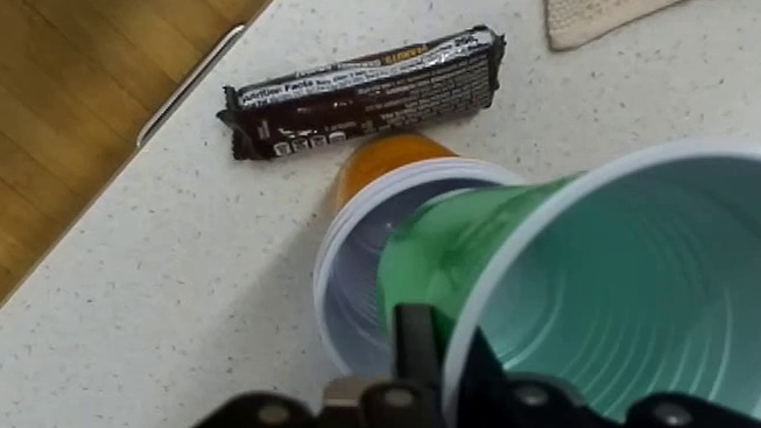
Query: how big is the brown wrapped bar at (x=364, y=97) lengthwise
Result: 12.2 cm.
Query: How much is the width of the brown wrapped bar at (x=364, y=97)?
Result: 3.4 cm.
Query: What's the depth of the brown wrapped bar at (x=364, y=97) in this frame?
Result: 37.3 cm.
